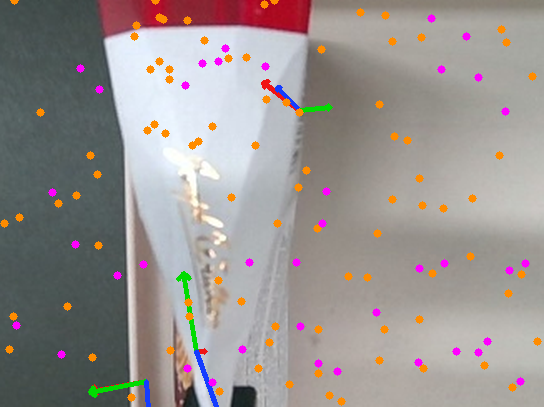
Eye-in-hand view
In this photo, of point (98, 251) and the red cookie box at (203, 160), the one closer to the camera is the red cookie box at (203, 160).
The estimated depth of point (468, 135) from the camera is 24.3 cm.
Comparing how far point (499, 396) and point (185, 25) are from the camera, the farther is point (499, 396).
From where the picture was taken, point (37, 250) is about 24.8 cm away.
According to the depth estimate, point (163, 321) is 24.9 cm from the camera.
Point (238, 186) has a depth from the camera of 12.3 cm.
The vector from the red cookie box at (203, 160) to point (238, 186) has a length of 0.8 cm.
